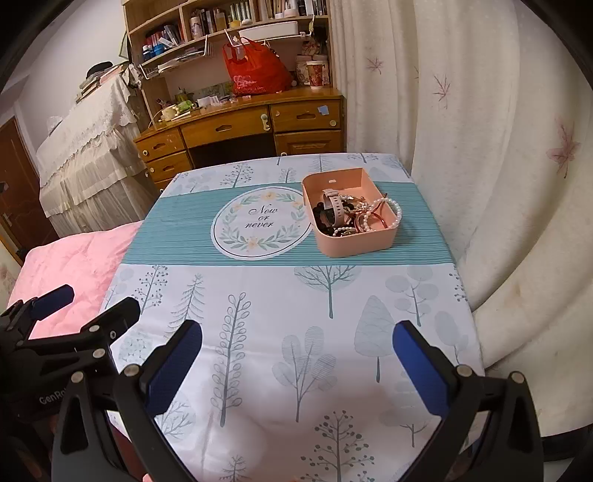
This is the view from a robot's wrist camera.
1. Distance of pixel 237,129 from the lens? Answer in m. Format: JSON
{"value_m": 0.983}
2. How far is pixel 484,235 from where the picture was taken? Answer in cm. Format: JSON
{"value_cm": 23.3}
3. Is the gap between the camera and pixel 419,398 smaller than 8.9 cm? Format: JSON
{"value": false}
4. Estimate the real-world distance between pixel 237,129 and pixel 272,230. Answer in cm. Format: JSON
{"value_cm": 86.8}
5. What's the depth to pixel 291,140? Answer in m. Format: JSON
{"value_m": 1.036}
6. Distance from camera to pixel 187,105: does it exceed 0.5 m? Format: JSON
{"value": true}
